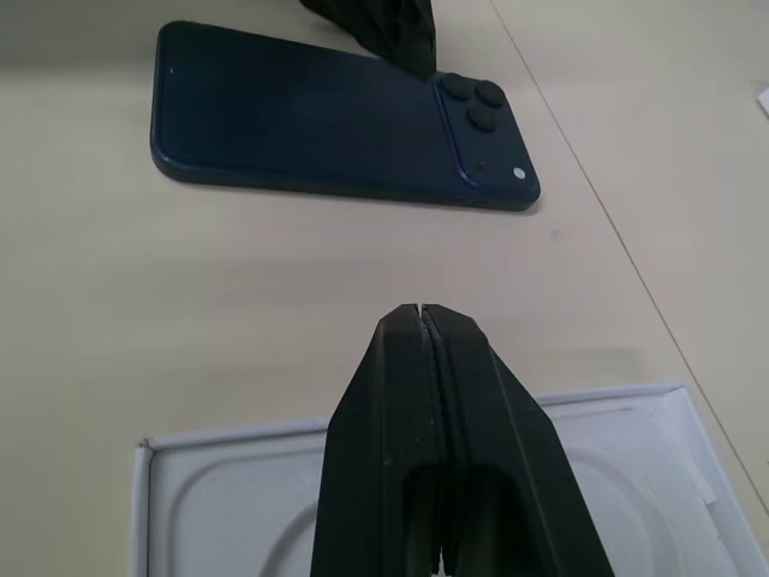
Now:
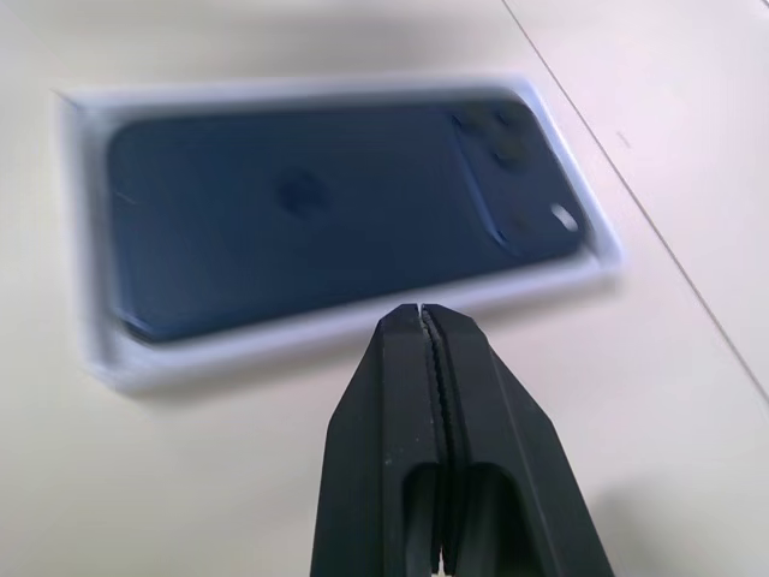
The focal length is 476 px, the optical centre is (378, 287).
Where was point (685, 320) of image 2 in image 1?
out of view
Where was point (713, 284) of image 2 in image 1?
out of view
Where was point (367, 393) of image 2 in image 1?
on the gripper
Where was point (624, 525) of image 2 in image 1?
out of view
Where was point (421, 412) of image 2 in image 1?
on the gripper
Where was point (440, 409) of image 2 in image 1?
on the gripper
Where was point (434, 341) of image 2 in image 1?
on the gripper
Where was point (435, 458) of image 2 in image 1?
on the gripper
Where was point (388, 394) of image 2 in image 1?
on the gripper
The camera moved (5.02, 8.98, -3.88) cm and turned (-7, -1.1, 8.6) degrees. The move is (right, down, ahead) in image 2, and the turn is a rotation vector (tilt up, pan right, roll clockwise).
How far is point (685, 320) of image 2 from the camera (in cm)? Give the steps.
Match in image 1: out of view, so can't triangulate
Depth ≈ 20.2 cm
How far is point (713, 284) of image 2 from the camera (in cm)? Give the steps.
Match in image 1: out of view, so can't triangulate
Depth ≈ 21.6 cm
